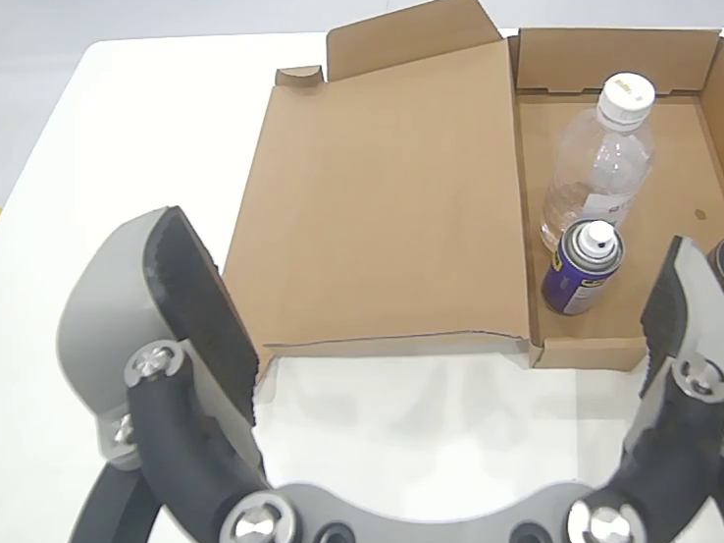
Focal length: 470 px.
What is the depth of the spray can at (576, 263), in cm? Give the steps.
Actual size ≈ 3.9 cm
Opposite edges: (555, 251), (606, 280)
Size in pixels = √((606 − 555)² + (280 − 251)²) = 59 px
Distance from the camera = focal length × actual size / size in pixels = 470 × 3.9 / 59 = 31.1 cm
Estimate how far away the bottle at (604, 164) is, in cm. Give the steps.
Actual size ≈ 6.1 cm
Opposite edges: (558, 153), (647, 176)
Size in pixels = √((647 − 558)² + (176 − 153)²) = 92 px
Distance from the camera = focal length × actual size / size in pixels = 470 × 6.1 / 92 = 31.2 cm
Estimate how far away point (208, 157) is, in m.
0.497
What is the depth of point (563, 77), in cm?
49.8
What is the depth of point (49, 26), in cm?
191.5
